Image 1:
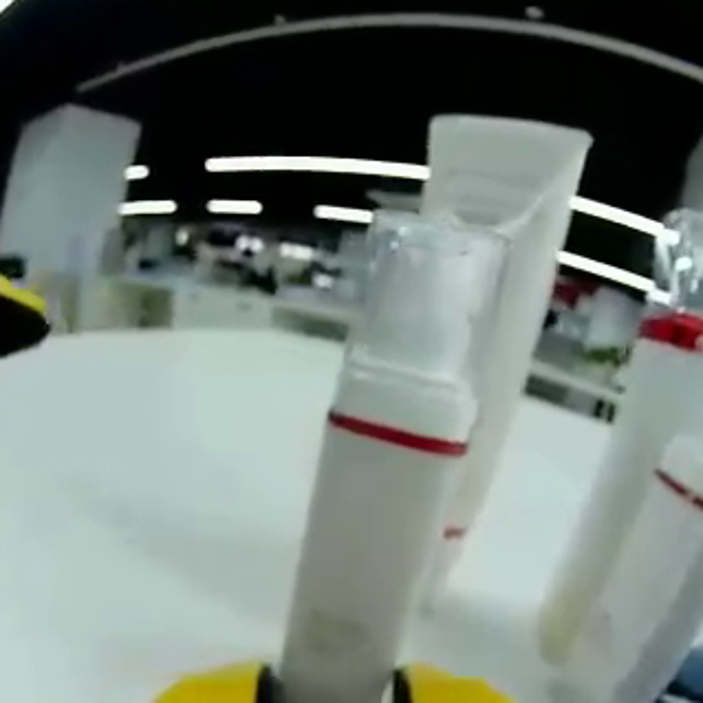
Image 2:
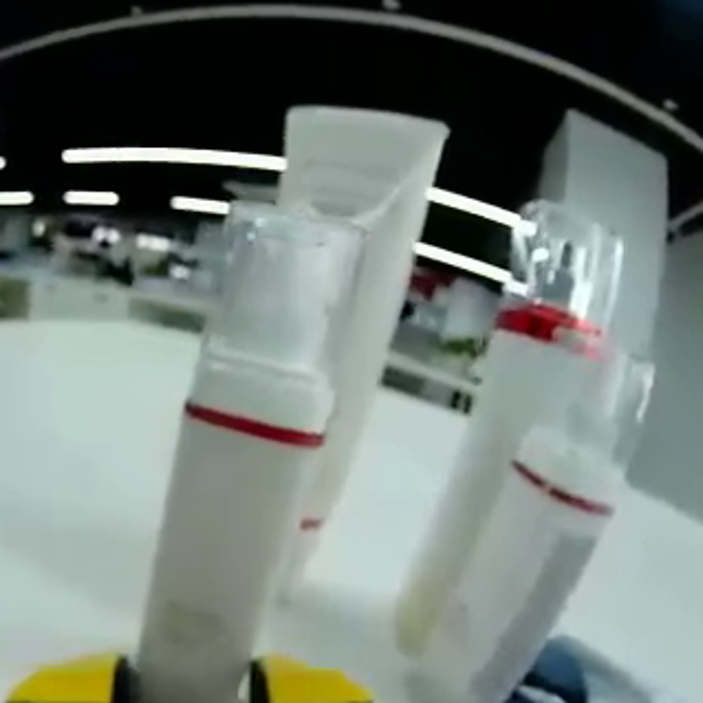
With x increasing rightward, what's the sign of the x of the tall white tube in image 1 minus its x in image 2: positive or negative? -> positive
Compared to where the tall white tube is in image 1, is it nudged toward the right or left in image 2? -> left
